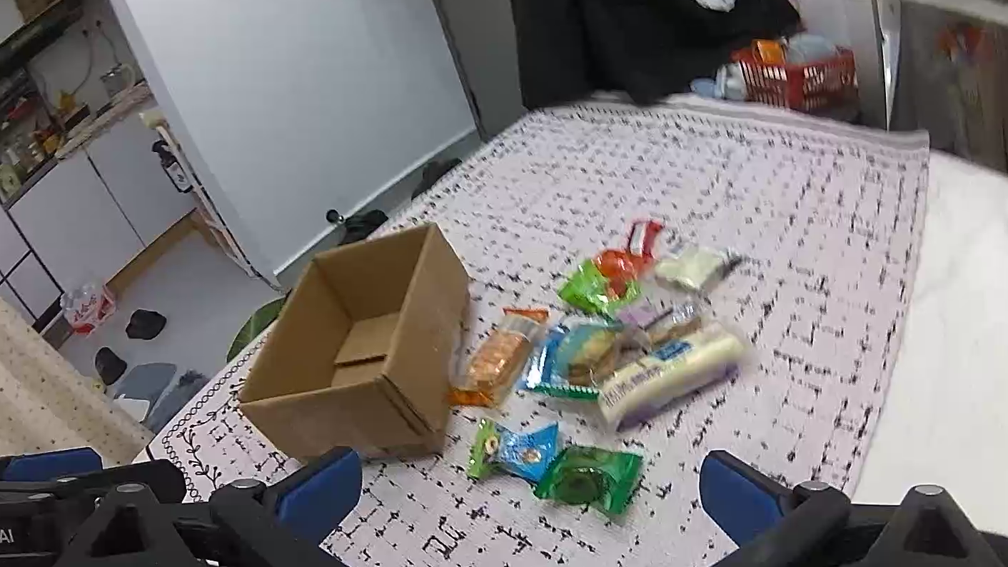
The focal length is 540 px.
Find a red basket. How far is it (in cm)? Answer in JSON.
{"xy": [805, 87], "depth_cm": 60.2}
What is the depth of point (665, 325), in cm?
38.8
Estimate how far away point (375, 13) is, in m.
1.382
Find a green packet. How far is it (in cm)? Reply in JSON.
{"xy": [595, 477], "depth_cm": 31.5}
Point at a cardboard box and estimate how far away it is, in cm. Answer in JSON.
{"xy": [353, 364], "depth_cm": 50.9}
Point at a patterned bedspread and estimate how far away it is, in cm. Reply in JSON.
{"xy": [821, 203], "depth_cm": 47.3}
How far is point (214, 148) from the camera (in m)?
1.203
